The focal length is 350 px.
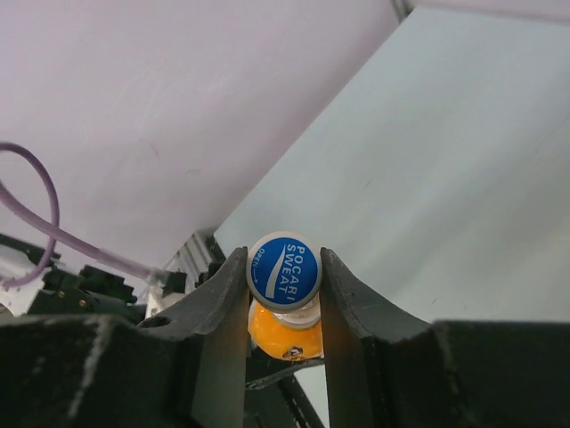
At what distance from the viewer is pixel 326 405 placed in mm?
506

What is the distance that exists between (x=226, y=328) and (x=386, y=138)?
0.626m

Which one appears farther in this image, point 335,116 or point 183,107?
point 335,116

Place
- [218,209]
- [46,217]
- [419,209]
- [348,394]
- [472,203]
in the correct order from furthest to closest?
[218,209] > [46,217] > [419,209] > [472,203] > [348,394]

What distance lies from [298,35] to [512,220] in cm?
55.0

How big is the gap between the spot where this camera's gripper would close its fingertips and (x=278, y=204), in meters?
0.605

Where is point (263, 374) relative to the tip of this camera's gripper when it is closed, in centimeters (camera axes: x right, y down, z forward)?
(-2.2, 12.2, 15.7)

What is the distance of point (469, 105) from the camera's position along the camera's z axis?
22.98 inches

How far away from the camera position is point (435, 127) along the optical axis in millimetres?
606

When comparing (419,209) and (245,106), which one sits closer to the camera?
(419,209)

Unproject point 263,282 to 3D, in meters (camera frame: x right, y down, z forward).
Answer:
(-0.009, 0.024, 0.125)

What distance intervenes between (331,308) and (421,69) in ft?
2.294

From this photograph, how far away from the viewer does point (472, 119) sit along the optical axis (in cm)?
56.9

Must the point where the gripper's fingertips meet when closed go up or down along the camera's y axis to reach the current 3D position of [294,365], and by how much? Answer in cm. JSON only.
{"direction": "down", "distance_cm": 11.7}

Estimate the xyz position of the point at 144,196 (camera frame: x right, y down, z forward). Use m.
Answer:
(-0.319, -0.044, 0.769)

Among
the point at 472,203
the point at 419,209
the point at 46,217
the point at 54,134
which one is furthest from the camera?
the point at 46,217

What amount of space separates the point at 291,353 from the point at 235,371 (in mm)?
106

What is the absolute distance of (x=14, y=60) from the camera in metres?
0.543

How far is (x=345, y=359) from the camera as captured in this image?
8.7 cm

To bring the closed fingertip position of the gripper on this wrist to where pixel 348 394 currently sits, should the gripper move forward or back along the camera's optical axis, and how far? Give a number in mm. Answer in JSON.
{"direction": "back", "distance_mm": 67}

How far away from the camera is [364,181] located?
644mm

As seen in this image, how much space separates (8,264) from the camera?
41.8cm

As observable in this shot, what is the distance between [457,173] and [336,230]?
22.0cm

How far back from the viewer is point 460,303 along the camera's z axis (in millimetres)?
462

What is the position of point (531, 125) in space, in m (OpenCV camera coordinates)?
(0.359, -0.135, 0.510)

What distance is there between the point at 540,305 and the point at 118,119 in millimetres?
732
